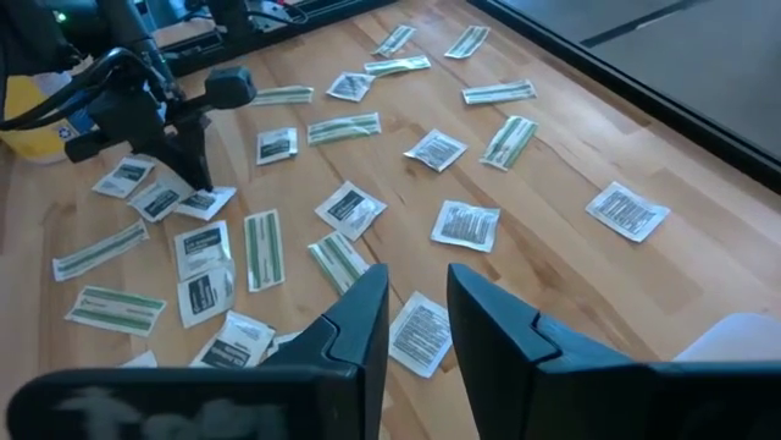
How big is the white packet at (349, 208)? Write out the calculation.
True span ≈ 5.2 cm
Opposite edges: (333, 227), (365, 191)
Apparent span = √((365 - 333)² + (227 - 191)²) = 48 px
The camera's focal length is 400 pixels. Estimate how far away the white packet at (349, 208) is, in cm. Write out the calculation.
Depth = focal length × true span / apparent span = 400 × 5.2 / 48 = 43.3 cm
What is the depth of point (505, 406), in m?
0.070
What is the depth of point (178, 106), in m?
0.389
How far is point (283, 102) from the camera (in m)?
0.535
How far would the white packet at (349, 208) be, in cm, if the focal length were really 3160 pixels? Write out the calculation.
Depth = focal length × true span / apparent span = 3160 × 5.2 / 48 = 342.3 cm
